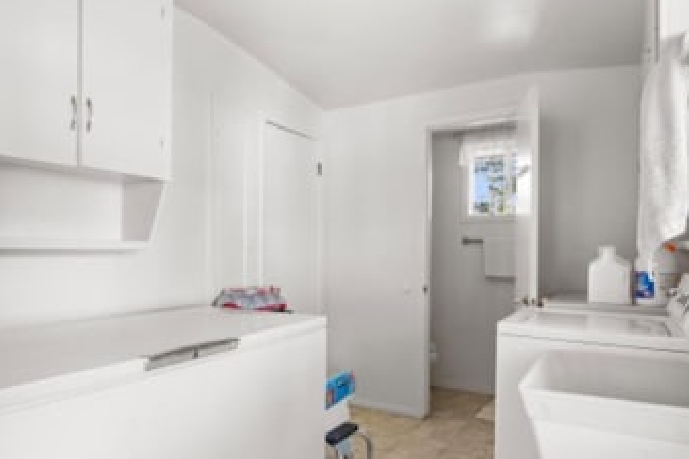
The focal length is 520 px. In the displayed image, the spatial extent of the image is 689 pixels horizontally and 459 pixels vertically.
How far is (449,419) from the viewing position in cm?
372

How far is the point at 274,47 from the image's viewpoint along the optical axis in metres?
3.03

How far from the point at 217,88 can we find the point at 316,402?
174cm

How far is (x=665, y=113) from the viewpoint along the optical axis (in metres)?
1.69

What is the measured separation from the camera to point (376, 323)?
3.90m

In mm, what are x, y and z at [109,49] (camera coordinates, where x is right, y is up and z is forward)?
(-888, 668, 1820)

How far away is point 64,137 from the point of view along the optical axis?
1.65 meters

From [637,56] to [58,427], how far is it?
3.55m

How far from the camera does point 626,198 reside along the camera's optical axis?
11.5 ft

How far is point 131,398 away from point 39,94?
105 cm

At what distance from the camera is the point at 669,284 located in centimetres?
268

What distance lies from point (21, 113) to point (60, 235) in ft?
1.78

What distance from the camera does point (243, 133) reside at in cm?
304

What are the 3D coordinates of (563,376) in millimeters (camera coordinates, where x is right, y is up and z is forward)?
(639, -450, 1690)

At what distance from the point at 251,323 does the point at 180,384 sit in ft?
1.97

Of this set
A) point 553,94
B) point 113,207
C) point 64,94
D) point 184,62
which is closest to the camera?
point 64,94

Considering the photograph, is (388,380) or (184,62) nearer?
(184,62)

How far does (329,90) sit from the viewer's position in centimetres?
373

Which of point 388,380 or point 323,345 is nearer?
point 323,345

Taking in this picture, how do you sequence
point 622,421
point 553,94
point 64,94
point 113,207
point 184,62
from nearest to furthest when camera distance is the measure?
point 622,421
point 64,94
point 113,207
point 184,62
point 553,94

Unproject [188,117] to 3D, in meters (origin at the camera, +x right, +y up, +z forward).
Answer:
(-0.82, 0.58, 2.58)

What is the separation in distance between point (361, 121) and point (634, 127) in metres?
1.70

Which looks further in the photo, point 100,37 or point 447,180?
point 447,180
